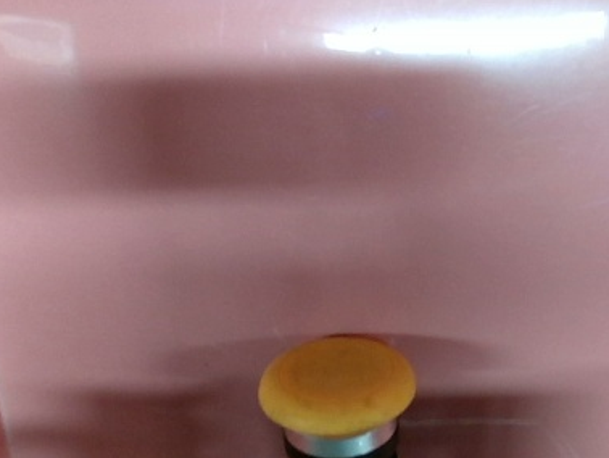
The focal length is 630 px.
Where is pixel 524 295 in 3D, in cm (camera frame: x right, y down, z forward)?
(5.9, 1.8, 16.2)

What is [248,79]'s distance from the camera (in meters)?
0.158

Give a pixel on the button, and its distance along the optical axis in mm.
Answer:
(337, 426), 143 mm

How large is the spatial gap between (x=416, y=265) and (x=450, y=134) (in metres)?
0.035

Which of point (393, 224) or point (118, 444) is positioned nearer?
point (393, 224)

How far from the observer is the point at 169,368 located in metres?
0.181

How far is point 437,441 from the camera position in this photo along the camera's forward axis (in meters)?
0.176

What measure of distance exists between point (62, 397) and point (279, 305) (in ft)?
0.236

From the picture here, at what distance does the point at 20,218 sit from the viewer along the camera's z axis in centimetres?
17.4

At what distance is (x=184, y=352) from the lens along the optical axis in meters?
0.179

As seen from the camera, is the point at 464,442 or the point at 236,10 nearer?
the point at 236,10

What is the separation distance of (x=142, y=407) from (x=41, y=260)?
0.051 meters

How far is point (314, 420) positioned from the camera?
0.475 ft

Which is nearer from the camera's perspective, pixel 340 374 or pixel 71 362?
pixel 340 374

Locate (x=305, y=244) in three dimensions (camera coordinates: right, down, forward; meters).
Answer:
(0.000, 0.004, 0.166)

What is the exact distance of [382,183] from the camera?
160mm

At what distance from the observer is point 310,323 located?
6.77 inches

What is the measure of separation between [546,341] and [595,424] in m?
0.030
